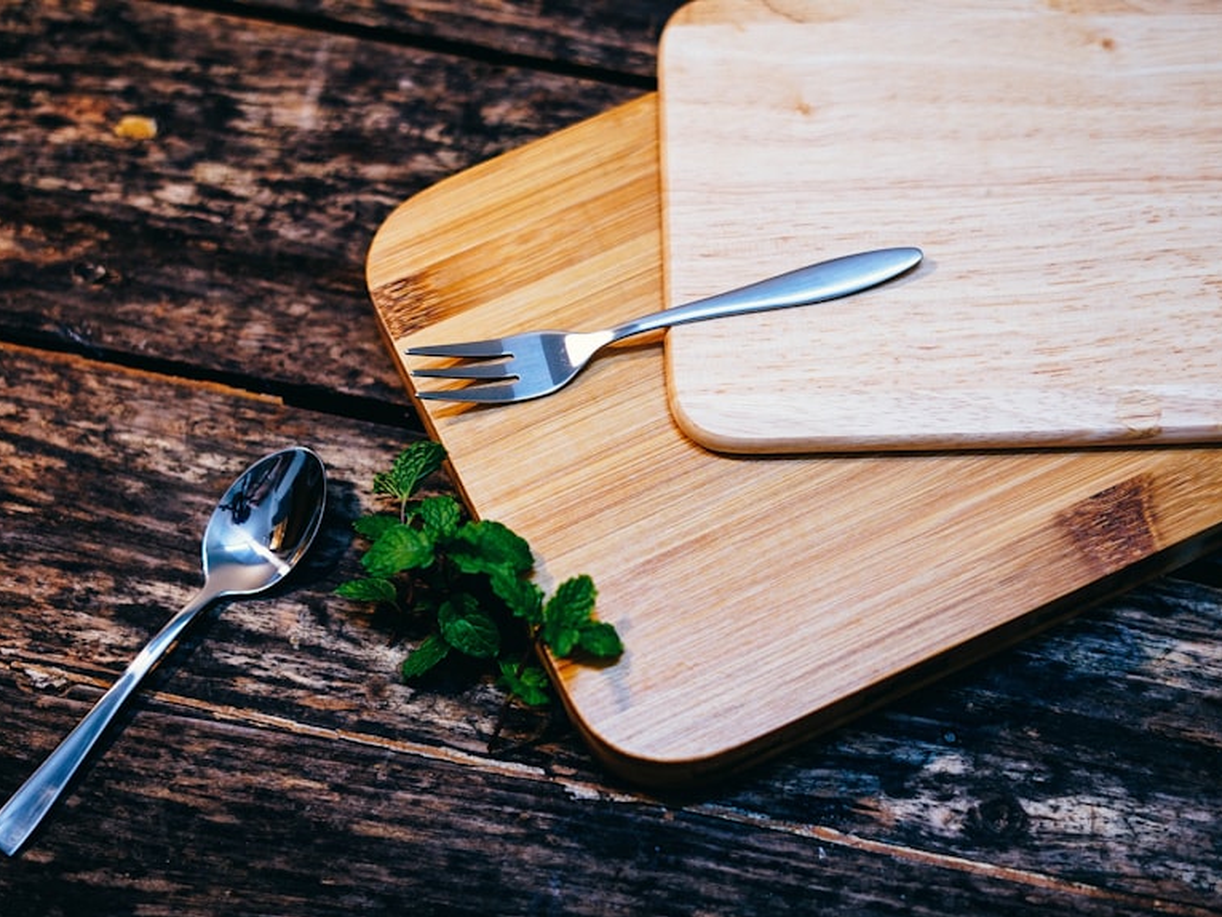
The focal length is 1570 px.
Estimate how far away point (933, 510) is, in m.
0.412
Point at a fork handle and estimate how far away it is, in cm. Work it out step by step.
Location: (786, 289)
Endpoints: (614, 334), (920, 254)
Size in the image = √((920 - 614)² + (334 - 254)²) = 316 px
Actual size ≈ 8.5 cm
Depth = focal length × actual size / size in the image = 1570 × 8.5 / 316 = 42.2 cm
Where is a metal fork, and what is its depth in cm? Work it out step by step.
Location: (574, 349)
Endpoints: (420, 392), (919, 253)
Size in the image = √((919 - 420)² + (392 - 253)²) = 518 px
Actual size ≈ 13.9 cm
Depth = focal length × actual size / size in the image = 1570 × 13.9 / 518 = 42.1 cm
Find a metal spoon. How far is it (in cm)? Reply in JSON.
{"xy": [230, 569], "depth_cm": 43.5}
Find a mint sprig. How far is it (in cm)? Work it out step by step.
Location: (470, 585)
Endpoints: (374, 489), (611, 658)
Size in the image = √((611 - 374)² + (658 - 489)²) = 291 px
Actual size ≈ 7.6 cm
Depth = focal length × actual size / size in the image = 1570 × 7.6 / 291 = 41.0 cm
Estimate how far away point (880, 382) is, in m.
0.414
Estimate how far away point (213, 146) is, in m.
0.491
